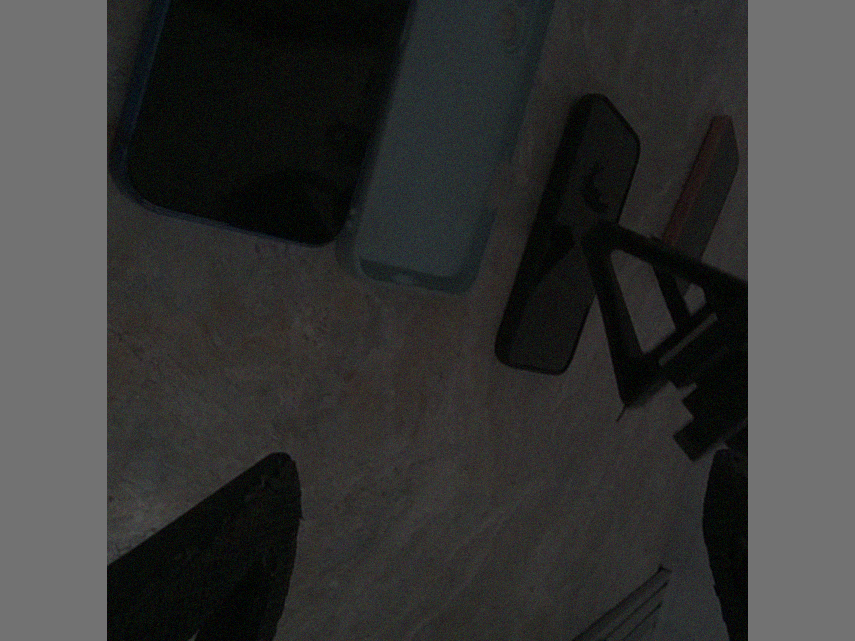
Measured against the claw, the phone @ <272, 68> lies left.
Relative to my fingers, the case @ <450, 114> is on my left.
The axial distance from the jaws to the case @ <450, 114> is 17 centimetres.
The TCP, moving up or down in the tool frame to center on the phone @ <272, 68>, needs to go 5 centimetres up.
